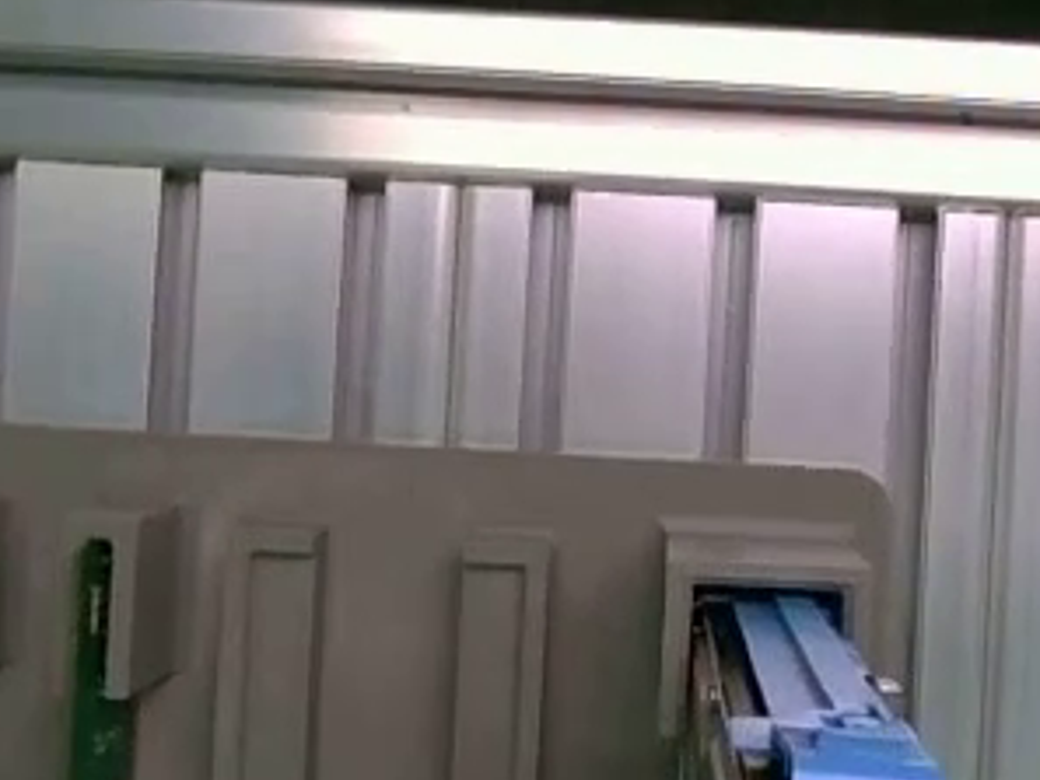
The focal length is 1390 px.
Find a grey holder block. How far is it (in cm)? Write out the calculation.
Pixel: (505, 568)
Opposite edges: (457, 680), (541, 685)
Size in pixels = sqrt((541 - 457)**2 + (685 - 680)**2) = 84 px
Actual size ~ 1.7 cm
Distance = focal length * actual size / size in pixels = 1390 * 1.7 / 84 = 28.1 cm
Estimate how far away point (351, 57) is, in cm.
29.5
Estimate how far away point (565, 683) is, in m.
0.29
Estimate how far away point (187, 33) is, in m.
0.29
